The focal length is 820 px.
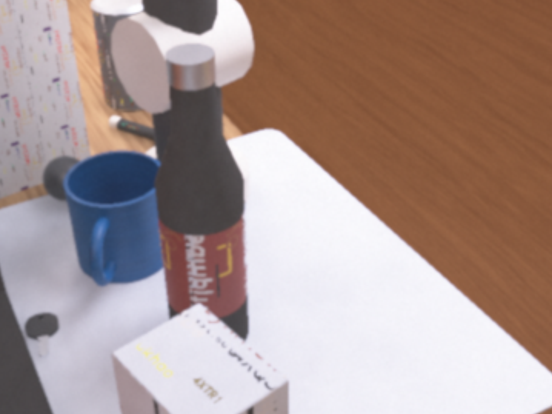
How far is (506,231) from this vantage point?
84.39 inches

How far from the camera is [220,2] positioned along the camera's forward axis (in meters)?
0.665

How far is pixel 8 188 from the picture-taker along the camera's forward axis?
76.8 cm

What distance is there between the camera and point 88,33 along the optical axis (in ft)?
3.530

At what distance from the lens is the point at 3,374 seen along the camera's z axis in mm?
571

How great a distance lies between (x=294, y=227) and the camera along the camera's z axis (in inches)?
28.68

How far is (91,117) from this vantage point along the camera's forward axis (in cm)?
89.3

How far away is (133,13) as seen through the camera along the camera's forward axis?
832 mm
